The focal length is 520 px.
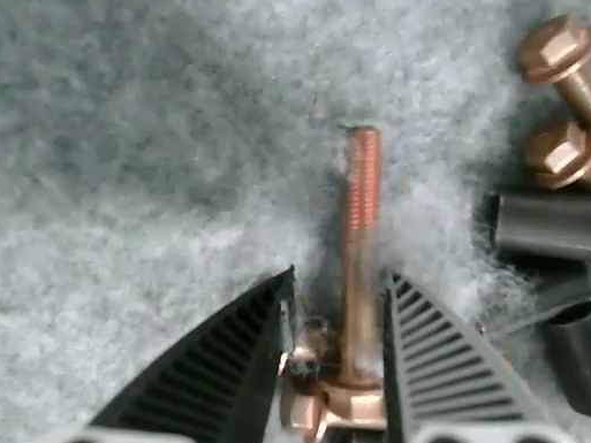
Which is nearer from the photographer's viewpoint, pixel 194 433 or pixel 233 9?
pixel 194 433

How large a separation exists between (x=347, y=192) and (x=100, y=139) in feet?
0.212

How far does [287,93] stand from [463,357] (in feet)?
0.257

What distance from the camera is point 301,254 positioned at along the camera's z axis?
14.5 centimetres

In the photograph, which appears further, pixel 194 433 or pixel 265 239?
pixel 265 239

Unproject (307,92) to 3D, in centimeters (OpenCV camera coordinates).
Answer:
(0.3, -3.4, 13.6)

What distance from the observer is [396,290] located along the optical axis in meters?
0.118

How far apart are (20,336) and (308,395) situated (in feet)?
0.252

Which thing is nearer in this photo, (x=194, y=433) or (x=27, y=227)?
(x=194, y=433)

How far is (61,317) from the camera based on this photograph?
14.0 centimetres

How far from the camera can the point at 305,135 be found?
13.8 cm

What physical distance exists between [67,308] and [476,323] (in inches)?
4.39

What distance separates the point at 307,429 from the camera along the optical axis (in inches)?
5.07

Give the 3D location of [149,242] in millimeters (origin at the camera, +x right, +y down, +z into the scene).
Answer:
(-39, 5, 139)

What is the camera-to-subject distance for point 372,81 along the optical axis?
138mm

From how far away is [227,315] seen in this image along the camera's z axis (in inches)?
4.44

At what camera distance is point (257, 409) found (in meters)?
0.105

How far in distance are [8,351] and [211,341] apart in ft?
0.226

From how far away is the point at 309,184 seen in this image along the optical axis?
141mm

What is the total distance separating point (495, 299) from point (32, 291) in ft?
0.410

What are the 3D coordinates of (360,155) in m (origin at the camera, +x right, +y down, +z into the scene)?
(0.017, -0.017, 0.134)
